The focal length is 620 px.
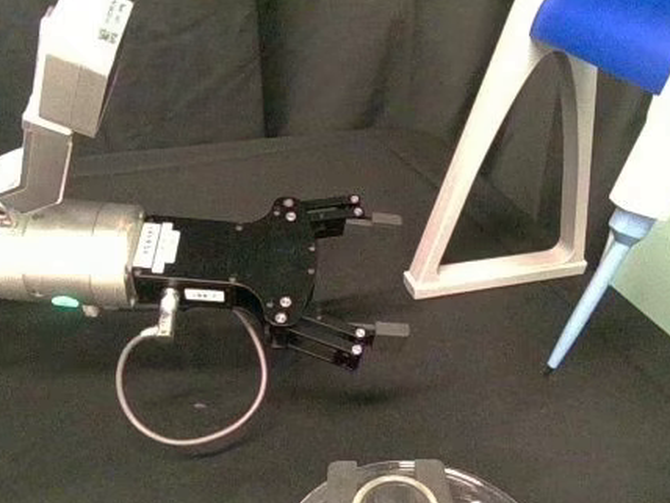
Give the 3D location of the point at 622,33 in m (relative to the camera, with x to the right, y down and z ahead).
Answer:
(0.157, -0.119, 0.341)

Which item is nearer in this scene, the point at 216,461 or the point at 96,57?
the point at 96,57

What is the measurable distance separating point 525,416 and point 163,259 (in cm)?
25.4

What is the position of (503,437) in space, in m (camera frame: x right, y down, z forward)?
(0.108, 0.120, 0.388)

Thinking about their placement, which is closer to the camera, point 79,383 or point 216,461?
point 216,461

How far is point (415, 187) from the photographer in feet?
2.208

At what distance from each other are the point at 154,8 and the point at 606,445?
58.4cm

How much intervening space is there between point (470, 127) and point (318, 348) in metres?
0.216

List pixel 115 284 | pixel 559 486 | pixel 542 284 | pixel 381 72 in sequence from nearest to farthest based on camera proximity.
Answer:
pixel 115 284
pixel 559 486
pixel 542 284
pixel 381 72

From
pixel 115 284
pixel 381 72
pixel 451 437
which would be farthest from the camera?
pixel 381 72

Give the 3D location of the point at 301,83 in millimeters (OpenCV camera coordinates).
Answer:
(-40, -201, 756)

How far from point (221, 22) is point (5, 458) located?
0.493 metres

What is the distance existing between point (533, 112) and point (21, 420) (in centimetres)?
67.8

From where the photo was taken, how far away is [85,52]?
218 mm

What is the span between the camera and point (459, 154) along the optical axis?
461 mm

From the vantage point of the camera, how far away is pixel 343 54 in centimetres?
74.7

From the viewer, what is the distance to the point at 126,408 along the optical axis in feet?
1.095

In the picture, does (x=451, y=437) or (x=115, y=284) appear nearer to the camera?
(x=115, y=284)

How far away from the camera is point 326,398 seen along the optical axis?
407 millimetres

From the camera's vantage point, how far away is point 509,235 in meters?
0.592

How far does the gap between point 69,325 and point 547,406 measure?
349 millimetres

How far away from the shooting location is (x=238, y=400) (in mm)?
400

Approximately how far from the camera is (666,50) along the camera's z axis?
12.32 inches
